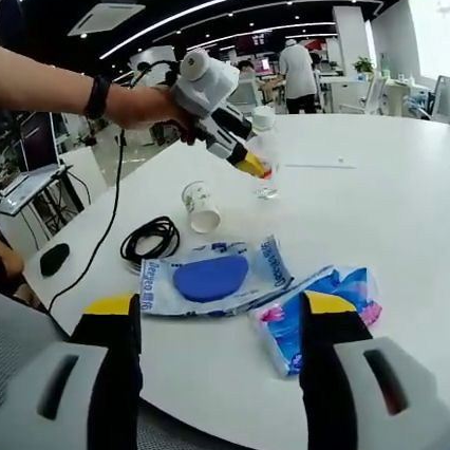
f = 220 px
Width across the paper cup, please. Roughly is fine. about 5 centimeters
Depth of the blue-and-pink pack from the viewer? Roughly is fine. about 19 centimeters
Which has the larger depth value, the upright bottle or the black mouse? the black mouse
